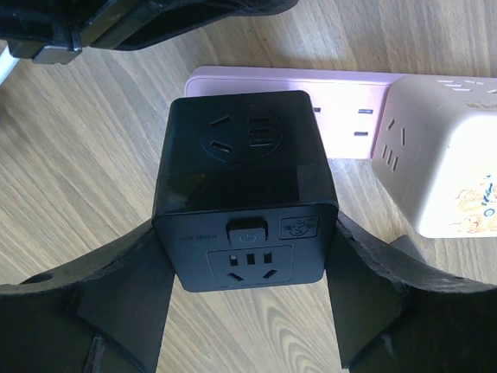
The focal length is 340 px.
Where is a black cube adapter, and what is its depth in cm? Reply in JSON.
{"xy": [247, 208], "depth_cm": 10.4}
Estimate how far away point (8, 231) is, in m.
0.23
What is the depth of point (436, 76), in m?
0.16
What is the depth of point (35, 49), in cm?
6.2
